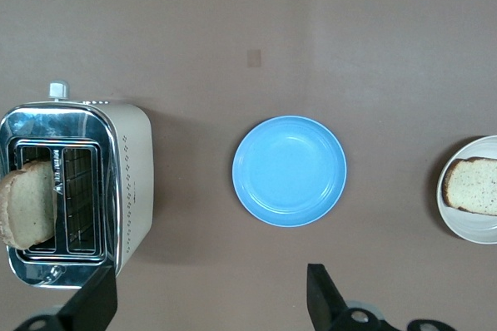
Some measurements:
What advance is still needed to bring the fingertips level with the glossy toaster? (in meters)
0.271 m
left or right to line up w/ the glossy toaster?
left
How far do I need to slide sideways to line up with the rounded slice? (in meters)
left by 0.243 m
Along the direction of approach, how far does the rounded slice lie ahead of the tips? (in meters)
0.216 m
